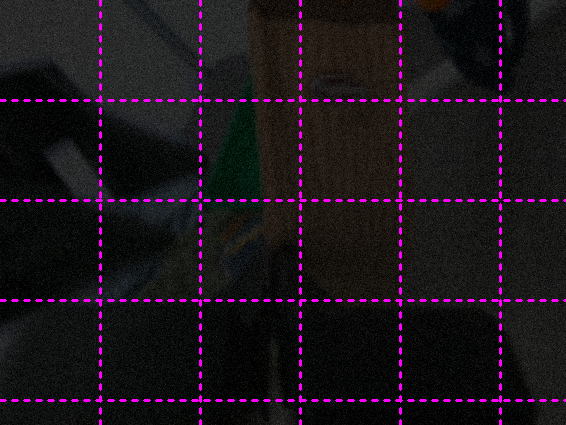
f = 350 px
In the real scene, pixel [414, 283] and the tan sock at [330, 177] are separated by 0.300 m, point to point.
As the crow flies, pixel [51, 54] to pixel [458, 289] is 0.823 m.
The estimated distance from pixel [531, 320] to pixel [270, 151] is 0.326 m.
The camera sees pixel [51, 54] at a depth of 0.682 m.
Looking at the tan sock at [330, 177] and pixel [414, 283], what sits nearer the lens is the tan sock at [330, 177].
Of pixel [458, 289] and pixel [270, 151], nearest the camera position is pixel [270, 151].
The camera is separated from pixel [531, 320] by 0.320 m.
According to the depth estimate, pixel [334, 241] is 0.140 m from the camera.
